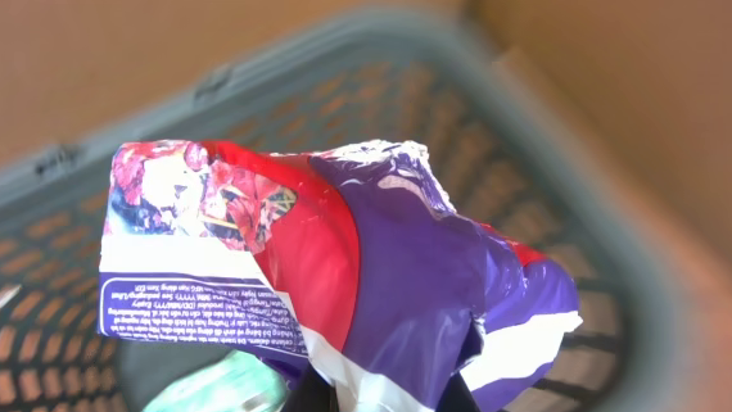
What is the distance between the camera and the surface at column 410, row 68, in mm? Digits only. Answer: 313
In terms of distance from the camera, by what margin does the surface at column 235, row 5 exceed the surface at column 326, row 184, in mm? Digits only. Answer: 317
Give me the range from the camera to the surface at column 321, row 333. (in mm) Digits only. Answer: 62
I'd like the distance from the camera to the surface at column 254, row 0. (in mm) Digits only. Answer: 405
